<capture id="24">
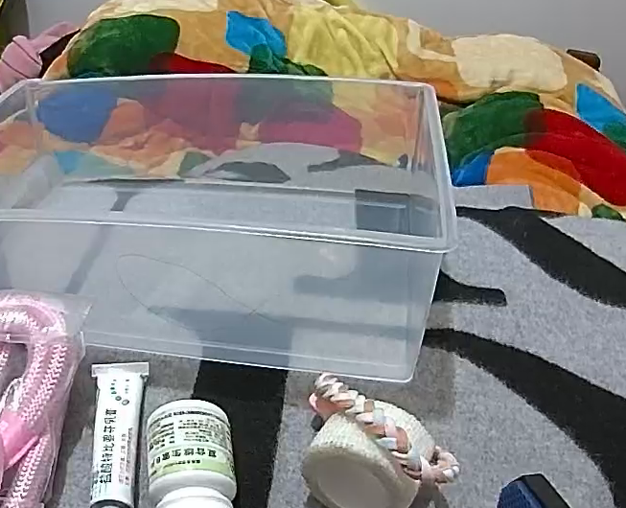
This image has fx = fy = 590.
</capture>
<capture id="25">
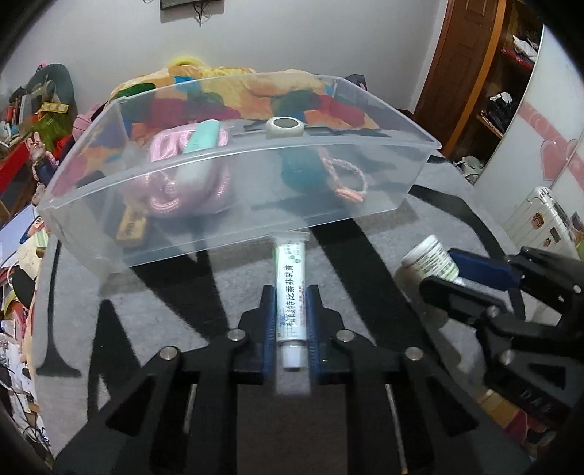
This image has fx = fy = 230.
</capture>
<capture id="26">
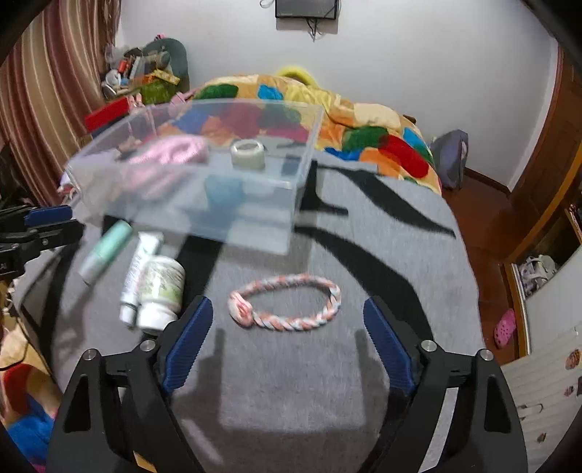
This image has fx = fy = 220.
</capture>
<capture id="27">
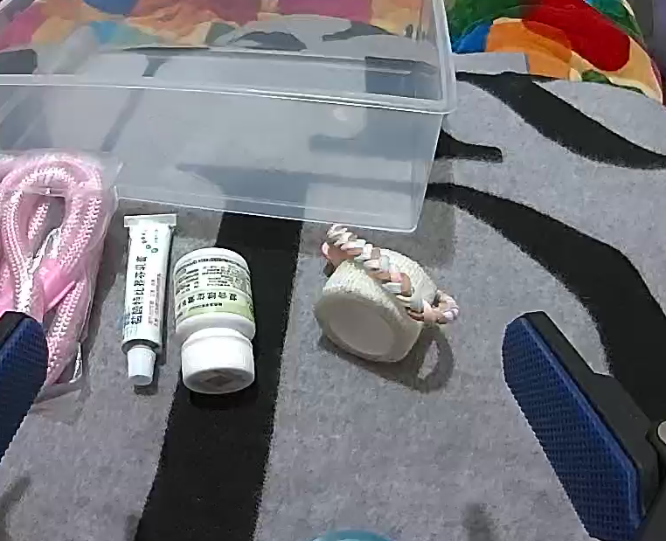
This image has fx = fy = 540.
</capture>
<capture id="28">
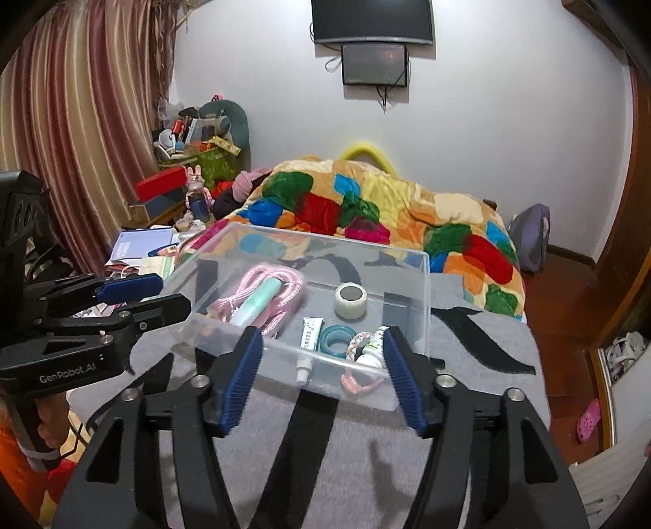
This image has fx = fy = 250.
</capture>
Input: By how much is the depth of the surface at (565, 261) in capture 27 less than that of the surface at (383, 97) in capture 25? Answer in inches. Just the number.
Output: 59.9
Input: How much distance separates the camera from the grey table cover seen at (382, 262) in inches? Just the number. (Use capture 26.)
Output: 6.7
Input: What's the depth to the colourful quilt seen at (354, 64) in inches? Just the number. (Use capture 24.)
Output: 34.1
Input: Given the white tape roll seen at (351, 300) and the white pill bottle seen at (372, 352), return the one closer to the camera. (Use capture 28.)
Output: white pill bottle
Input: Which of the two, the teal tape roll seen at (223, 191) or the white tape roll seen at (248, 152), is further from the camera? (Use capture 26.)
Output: white tape roll
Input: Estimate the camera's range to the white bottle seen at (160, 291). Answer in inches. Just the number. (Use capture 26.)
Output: 4.8
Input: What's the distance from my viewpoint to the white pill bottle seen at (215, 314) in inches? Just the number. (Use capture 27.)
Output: 7.2
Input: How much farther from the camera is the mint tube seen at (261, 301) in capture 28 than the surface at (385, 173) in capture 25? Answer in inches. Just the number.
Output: 4.3
